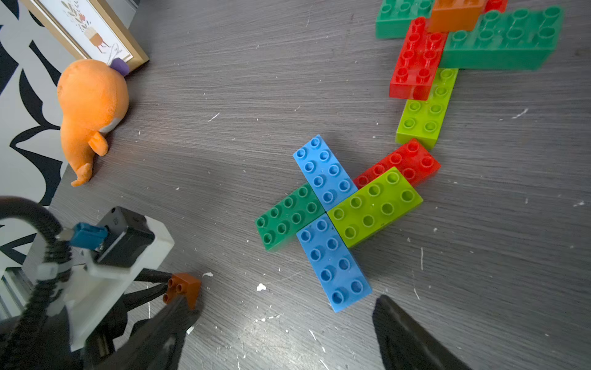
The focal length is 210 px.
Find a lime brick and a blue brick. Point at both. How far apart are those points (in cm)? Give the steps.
Lime brick: pixel (386, 198), depth ≈ 16.0 cm
Blue brick: pixel (341, 278), depth ≈ 15.6 cm
Offset in the image plane ≈ 6.6 cm
Depth offset = 16.0 − 15.6 = 0.4 cm
Distance = √(offset in the image plane² + depth offset²) = √(6.6² + 0.4²) = 6.6 cm
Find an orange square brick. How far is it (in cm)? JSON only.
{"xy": [454, 16], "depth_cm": 16.0}
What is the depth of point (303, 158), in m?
0.197
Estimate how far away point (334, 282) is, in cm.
15.7
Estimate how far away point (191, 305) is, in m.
0.246
